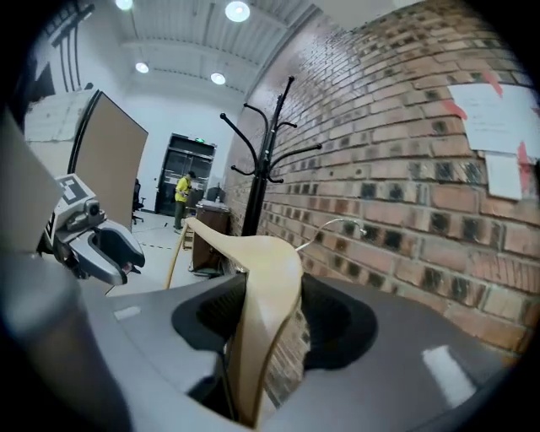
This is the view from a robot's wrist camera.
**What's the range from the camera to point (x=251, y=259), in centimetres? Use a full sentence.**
Measured from the camera, point (x=251, y=259) is 10.7 cm away.

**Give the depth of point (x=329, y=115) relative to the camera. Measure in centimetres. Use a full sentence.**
The estimated depth of point (x=329, y=115) from the camera is 47.3 cm.

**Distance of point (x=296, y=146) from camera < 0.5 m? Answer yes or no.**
no

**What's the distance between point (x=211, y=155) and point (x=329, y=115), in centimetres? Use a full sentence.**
Between point (x=211, y=155) and point (x=329, y=115), the distance is 523.0 cm.

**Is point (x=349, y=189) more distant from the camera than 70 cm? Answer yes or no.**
no

